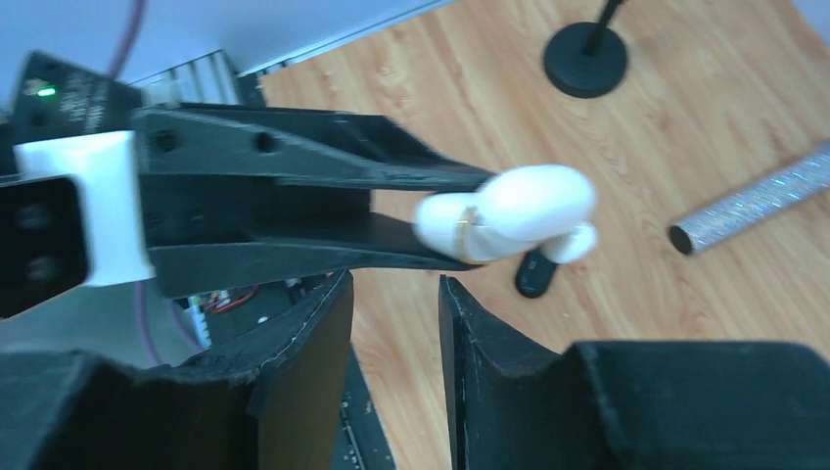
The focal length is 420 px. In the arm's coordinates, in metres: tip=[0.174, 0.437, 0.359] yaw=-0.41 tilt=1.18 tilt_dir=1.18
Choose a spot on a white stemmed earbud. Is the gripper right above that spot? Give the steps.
White stemmed earbud: pixel (529, 210)
Going straight down, the gripper lands at: (424, 339)
Gap right in the picture ~ 0.042 m
Gap up in the picture ~ 0.015 m
Picture right, in the arm's axes = (cos(yaw), sin(yaw)) = (cos(-0.41), sin(-0.41)) = (0.917, -0.399)
Picture up, in the arm's axes = (-sin(yaw), cos(yaw)) = (0.399, 0.917)
Move = gap right * picture right + gap up * picture up = 0.042 * (0.917, -0.399) + 0.015 * (0.399, 0.917) = (0.044, -0.003) m
Goal = tip + move = (0.174, 0.437) + (0.044, -0.003) = (0.218, 0.434) m
Length of the move = sqrt(0.044**2 + (-0.003)**2) = 0.044 m
Lined up (within 0.02 m)? 0.044 >= 0.02, so no
